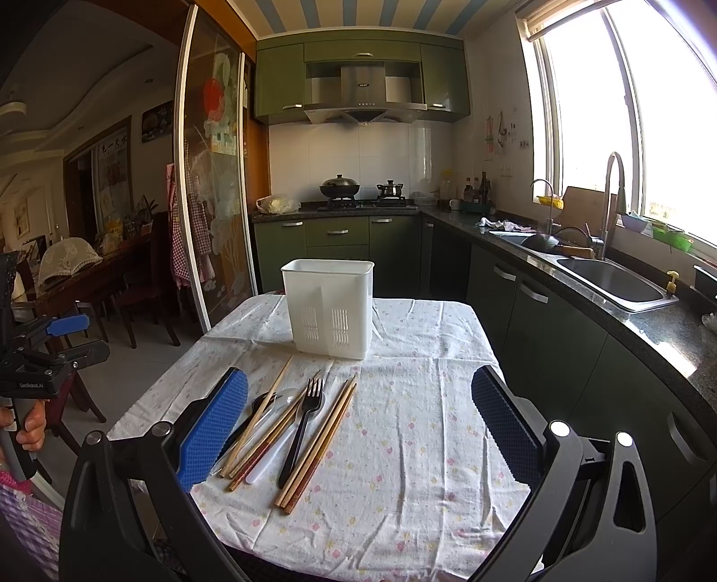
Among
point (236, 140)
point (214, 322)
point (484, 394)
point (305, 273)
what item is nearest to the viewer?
point (484, 394)

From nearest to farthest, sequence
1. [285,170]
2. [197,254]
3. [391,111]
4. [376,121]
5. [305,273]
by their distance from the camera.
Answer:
[305,273]
[197,254]
[391,111]
[376,121]
[285,170]

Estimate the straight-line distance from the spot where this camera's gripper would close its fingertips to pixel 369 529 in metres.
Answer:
0.201

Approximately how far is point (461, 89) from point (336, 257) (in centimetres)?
176.7

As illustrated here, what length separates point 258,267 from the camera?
2097 mm

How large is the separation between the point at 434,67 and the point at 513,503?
2.533 meters

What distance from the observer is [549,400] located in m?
0.579

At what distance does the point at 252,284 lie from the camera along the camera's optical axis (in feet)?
6.569

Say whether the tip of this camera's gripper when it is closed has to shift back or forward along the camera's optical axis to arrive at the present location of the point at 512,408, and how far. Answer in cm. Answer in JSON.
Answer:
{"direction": "back", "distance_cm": 5.2}

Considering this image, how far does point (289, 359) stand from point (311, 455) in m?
0.207

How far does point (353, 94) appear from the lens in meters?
1.763

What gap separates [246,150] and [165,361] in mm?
1644

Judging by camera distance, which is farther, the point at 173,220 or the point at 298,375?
the point at 173,220

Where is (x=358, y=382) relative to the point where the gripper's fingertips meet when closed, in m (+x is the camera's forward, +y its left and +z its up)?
(0.280, -0.002, -0.096)

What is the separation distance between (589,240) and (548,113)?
1.003 m

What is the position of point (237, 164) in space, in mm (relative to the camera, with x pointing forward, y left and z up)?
(1645, 823, 911)

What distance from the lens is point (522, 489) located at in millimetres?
205

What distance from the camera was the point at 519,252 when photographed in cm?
80.7

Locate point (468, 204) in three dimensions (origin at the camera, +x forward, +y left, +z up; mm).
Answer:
(1838, -824, 672)

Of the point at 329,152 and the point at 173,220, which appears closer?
the point at 173,220

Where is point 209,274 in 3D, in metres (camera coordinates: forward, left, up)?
(1.349, 0.797, 0.117)

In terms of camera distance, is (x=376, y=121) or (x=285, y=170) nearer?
(x=376, y=121)

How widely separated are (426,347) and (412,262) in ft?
5.469

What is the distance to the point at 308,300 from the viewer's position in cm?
43.7

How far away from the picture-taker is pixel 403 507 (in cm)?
21.6

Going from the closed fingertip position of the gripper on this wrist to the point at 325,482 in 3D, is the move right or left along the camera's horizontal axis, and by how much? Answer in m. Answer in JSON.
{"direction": "left", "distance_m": 0.035}

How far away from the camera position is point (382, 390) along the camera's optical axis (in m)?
0.393
